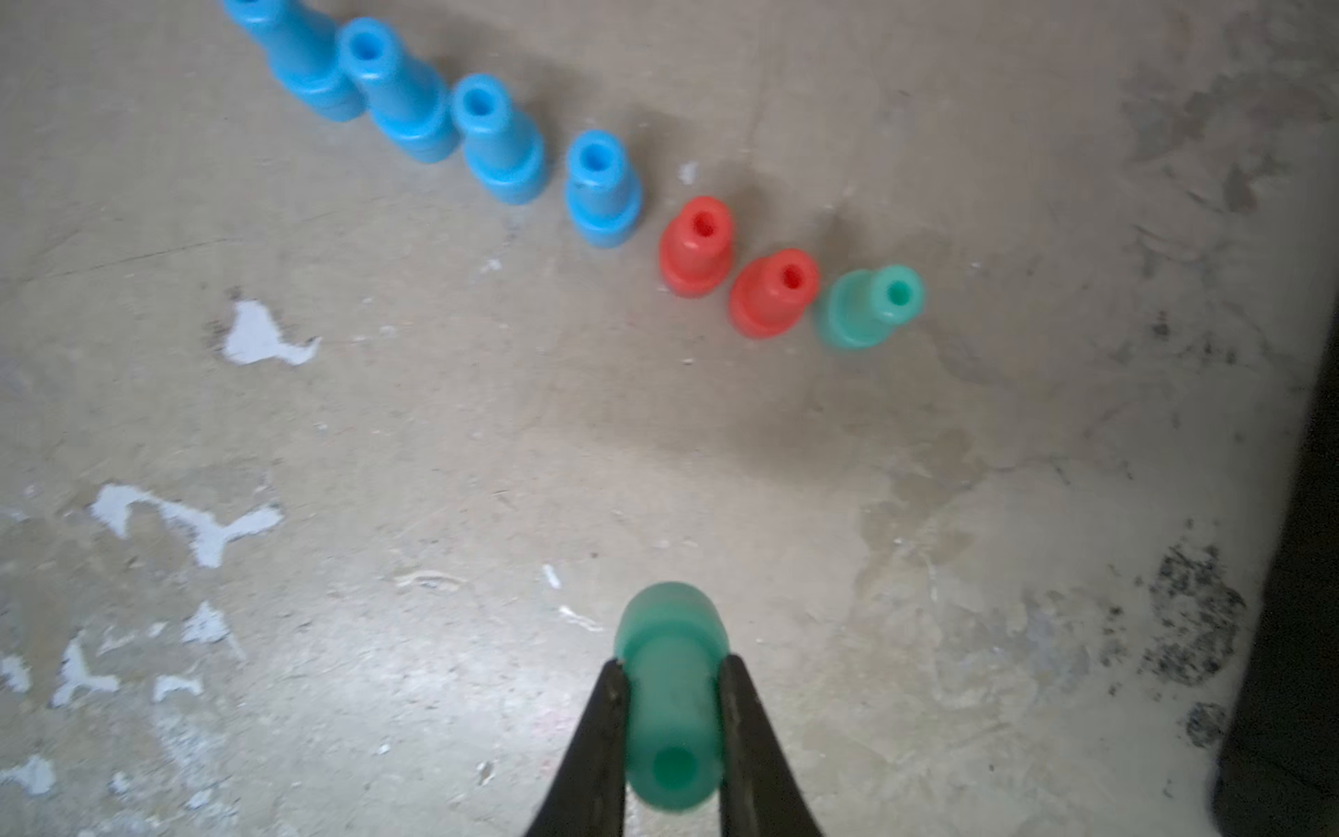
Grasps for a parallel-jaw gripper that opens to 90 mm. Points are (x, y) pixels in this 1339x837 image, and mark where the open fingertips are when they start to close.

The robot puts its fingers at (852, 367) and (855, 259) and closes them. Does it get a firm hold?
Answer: Yes

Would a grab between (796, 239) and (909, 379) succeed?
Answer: No

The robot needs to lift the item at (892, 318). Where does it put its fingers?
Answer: [[826, 248], [868, 379]]

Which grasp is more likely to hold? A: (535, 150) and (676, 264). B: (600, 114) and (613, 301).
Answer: B

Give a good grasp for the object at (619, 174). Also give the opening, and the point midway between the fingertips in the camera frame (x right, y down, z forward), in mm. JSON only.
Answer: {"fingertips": [[552, 276], [657, 136]], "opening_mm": 59, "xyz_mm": [-22, -69, 166]}

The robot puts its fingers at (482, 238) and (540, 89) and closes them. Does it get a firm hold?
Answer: Yes

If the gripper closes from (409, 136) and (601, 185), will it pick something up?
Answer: No

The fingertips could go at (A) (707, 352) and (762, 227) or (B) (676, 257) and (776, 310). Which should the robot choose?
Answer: A

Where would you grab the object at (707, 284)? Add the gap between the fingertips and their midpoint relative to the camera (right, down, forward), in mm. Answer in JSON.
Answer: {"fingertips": [[701, 337], [752, 231]], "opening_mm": 40, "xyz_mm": [22, -45, 170]}

